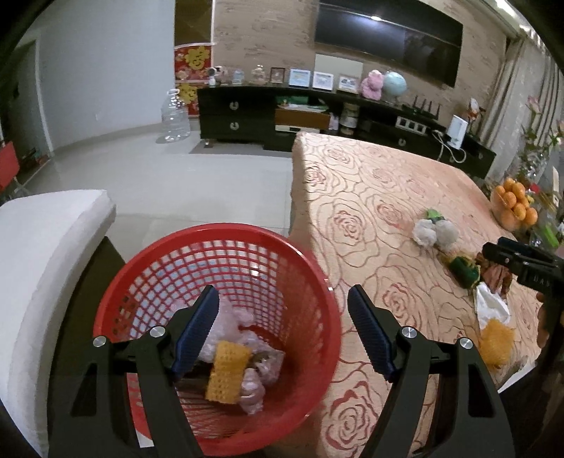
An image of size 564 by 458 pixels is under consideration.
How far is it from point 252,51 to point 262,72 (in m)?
0.404

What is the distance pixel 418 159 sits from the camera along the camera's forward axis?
586 mm

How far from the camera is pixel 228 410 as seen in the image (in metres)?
0.212

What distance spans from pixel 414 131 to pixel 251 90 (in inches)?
42.73

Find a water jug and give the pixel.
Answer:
(175,116)

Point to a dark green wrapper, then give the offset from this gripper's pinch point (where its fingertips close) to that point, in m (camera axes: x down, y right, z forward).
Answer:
(464, 271), offset (0.024, 0.285, 0.118)

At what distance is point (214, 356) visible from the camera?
0.210 m

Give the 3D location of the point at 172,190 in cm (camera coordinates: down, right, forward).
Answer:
(-23.1, -57.6, 103.4)

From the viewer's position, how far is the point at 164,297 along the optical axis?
0.728ft

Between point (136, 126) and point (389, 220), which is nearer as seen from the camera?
point (389, 220)

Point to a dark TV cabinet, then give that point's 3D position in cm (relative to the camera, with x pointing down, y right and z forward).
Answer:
(282,113), at (-77.8, 0.4, 124.6)

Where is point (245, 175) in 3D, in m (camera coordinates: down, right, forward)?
(-0.321, -0.200, 1.155)

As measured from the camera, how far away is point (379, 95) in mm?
1100

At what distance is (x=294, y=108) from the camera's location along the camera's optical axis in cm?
122.5

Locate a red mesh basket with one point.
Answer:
[317,299]

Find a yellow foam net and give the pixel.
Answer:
[495, 340]

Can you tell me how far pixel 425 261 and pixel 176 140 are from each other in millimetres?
1808

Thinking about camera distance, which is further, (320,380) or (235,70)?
(235,70)

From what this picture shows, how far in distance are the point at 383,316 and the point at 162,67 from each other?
2131 mm

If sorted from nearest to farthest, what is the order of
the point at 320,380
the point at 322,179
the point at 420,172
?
the point at 320,380
the point at 322,179
the point at 420,172

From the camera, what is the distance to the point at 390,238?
0.315 m

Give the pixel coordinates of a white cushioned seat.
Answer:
(42,268)

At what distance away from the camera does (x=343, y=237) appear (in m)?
0.308
